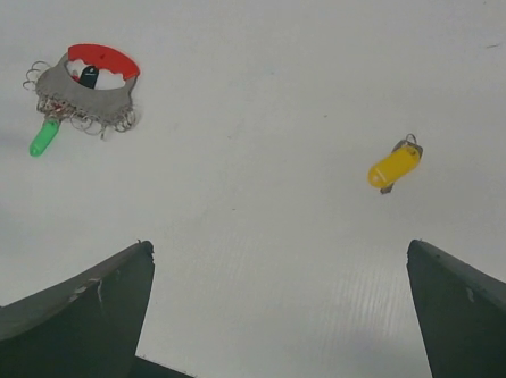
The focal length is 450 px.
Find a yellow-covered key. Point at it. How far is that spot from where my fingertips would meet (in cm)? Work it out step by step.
Where the fingertips would meet: at (279, 248), depth ≈ 14.9 cm
Yellow-covered key: at (404, 159), depth ≈ 37.5 cm
Forward = object depth − fingertip depth = 37.5 − 14.9 = 22.6 cm
Right of the fingertips ≈ 10.4 cm
Down from the fingertips ≈ -4.9 cm
Distance = √(forward² + right² + down²) = √(22.6² + 10.4² + (-4.9)²) = 25.4 cm
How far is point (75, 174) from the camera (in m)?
0.486
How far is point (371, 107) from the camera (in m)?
0.401
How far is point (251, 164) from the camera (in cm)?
42.2
